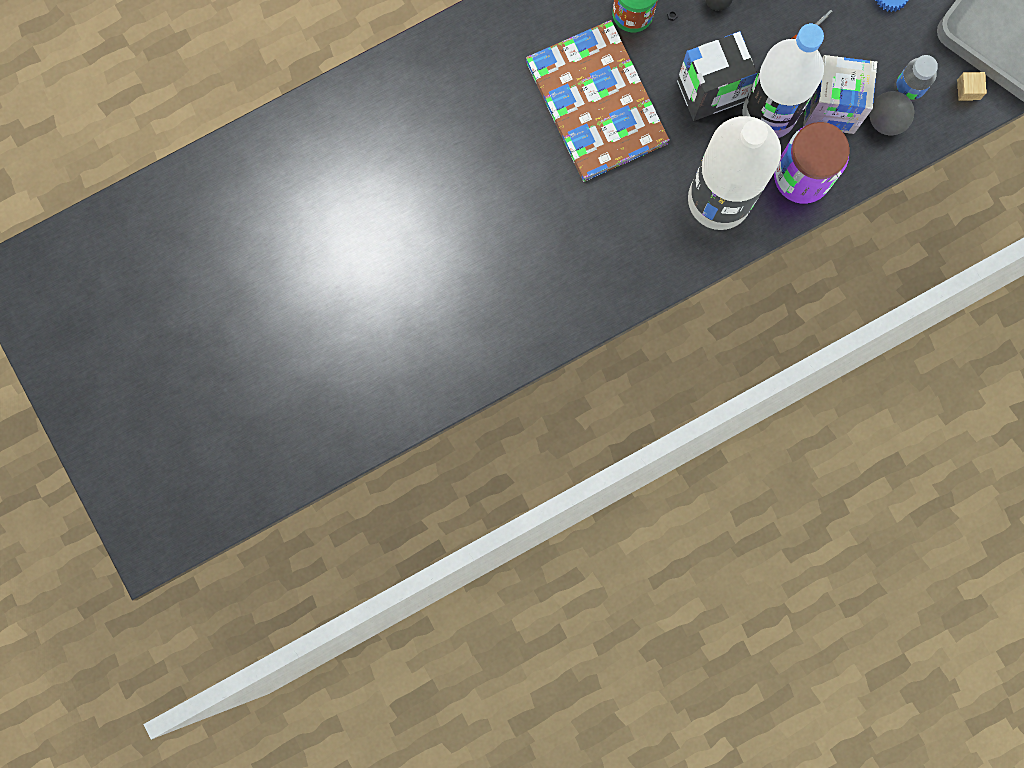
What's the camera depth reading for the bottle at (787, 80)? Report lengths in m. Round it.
2.0
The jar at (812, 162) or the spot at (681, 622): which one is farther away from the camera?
spot at (681, 622)
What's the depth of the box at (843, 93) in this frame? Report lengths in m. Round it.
2.1
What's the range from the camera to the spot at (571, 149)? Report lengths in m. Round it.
2.2
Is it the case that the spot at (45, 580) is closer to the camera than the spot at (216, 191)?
no
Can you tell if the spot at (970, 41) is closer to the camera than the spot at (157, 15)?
yes
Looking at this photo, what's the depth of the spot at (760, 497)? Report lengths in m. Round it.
2.8
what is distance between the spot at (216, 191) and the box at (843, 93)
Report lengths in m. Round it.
0.9
